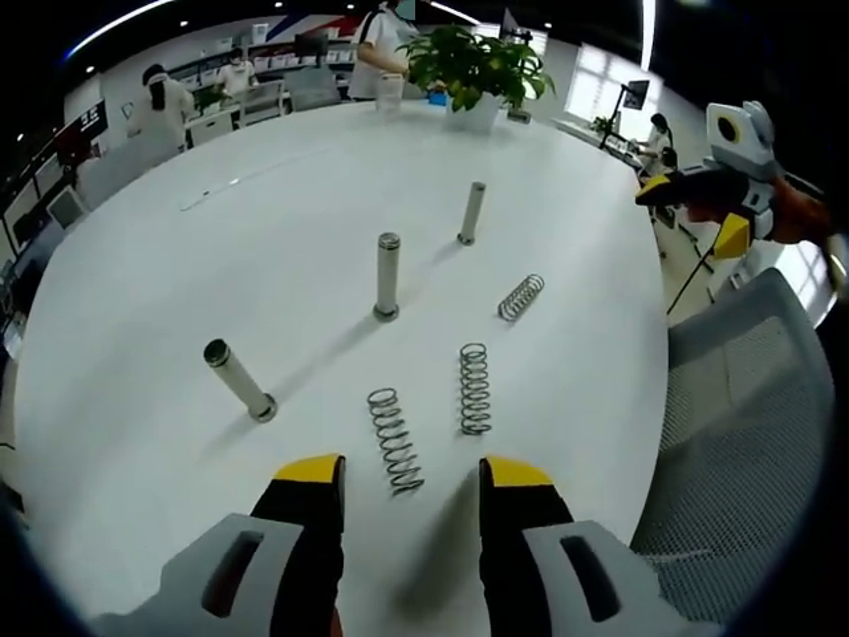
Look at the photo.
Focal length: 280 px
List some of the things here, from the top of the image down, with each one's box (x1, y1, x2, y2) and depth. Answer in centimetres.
1. green potted plant: [589, 117, 614, 135], 221.2 cm
2. metal cylindrical pin: [458, 182, 486, 246], 23.8 cm
3. metal cylindrical pin: [373, 232, 401, 322], 17.4 cm
4. metal spring: [497, 273, 545, 322], 19.5 cm
5. metal cylindrical pin: [203, 338, 277, 423], 8.7 cm
6. metal spring: [459, 342, 492, 435], 14.8 cm
7. metal spring: [367, 388, 424, 495], 13.1 cm

